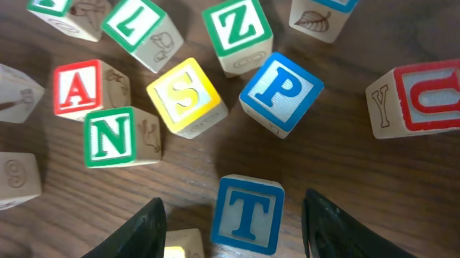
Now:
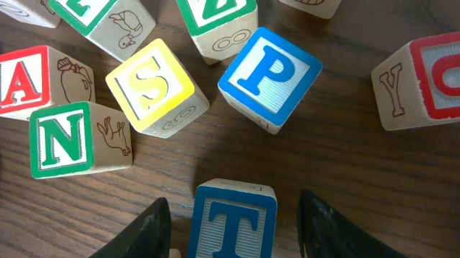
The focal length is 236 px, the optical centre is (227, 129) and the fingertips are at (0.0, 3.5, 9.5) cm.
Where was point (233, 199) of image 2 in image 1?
[249, 189]
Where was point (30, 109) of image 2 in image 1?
[84, 111]
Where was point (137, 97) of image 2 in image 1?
[172, 105]
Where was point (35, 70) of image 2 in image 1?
[89, 79]
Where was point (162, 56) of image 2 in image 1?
[194, 72]
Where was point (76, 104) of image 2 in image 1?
[123, 108]
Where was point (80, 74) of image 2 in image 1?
[120, 83]
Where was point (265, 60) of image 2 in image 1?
[278, 79]
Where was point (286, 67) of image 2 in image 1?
[294, 85]
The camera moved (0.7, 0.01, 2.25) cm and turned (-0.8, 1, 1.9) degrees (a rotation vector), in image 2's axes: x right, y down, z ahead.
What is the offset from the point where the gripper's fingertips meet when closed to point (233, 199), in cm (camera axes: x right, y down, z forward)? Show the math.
Same point in image 1: (249, 189)
Lens distortion: small
Corrected for the turn = (249, 189) rotated by (0.8, -1, -1.9) degrees = (247, 185)
Disparity in x = 247 - 233 = 14 px
Pixels from centre = 247 - 227 = 20 px
Depth = (focal length * move right - pixels from centre * move ahead) / disparity = (236 * 0.7 - 20 * 2.25) / 14 = (165.2 - 45) / 14 = 120.2 / 14 = 8.6 cm
Right of the camera = (x - centre x) * depth / focal length = (233 - 227) * 8.6 / 236 = 0.2 cm
Down from the camera = (y - centre y) * depth / focal length = (199 - 129) * 8.6 / 236 = 2.6 cm
From the fingertips = (right, down, depth) - fingertips = (0.2, 2.6, 8.6) - (0.0, 3.5, 9.5) = (0.2, -0.9, -0.9) cm
Between the fingers? maybe
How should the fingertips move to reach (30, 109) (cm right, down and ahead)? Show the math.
Same point in image 1: (84, 111)
Lens distortion: small
Corrected for the turn = (84, 111) rotated by (0.8, -1, -1.9) degrees = (78, 112)
Disparity in x = 78 - 30 = 48 px
Pixels from centre = 78 - 227 = -149 px
Depth = (focal length * move right - pixels from centre * move ahead) / disparity = (236 * 0.7 - (-149) * 2.25) / 48 = (165.2 - (-335.25)) / 48 = 500.45 / 48 = 10.4 cm
Right of the camera ~ -8.9 cm
Down from the camera ~ -0.9 cm
From the fingertips = (right, down, depth) - fingertips = (-8.9, -0.9, 10.4) - (0.0, 3.5, 9.5) = (-8.9, -4.4, 0.9) cm
Between the fingers? no
